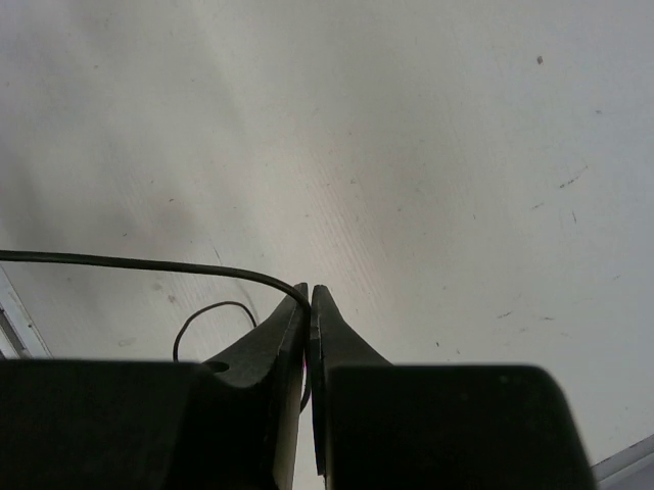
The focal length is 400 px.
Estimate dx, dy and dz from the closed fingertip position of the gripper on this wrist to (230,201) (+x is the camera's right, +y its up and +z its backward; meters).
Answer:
(-0.073, 0.057, -0.177)

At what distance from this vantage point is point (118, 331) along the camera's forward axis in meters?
0.33

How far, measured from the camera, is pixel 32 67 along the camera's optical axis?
0.30 metres

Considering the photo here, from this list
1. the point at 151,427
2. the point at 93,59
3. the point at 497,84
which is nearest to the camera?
the point at 151,427

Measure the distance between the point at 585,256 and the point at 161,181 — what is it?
38.2 cm

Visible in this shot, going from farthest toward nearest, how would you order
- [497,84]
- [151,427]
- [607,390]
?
[607,390] > [497,84] > [151,427]

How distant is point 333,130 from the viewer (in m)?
0.33

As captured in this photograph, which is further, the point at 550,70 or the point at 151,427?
the point at 550,70

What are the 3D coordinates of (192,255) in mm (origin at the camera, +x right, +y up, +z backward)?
(-110, -4, -328)

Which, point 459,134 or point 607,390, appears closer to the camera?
point 459,134

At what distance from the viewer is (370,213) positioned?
13.47 inches

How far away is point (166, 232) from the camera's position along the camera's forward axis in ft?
1.06

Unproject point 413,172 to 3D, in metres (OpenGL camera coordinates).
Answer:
(0.074, 0.068, -0.343)

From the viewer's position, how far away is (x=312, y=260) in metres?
0.34

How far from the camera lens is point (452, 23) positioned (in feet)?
1.09

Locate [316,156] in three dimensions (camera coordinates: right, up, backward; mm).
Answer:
(-9, 78, -332)

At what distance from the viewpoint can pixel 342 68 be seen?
0.33m

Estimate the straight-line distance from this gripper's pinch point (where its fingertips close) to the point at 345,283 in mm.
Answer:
198

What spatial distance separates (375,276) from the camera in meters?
0.35

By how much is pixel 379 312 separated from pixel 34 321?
28.4cm

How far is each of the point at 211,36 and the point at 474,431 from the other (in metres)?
0.35

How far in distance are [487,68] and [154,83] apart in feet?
0.91

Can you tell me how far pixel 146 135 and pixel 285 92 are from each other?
115 mm

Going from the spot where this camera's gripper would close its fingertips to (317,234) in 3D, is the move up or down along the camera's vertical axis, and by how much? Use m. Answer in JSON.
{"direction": "up", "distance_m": 0.031}

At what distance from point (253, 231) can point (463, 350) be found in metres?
0.22

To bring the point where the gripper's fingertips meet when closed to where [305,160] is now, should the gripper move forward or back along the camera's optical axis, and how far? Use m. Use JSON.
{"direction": "forward", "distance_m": 0.182}

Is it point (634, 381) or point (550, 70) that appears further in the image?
point (634, 381)
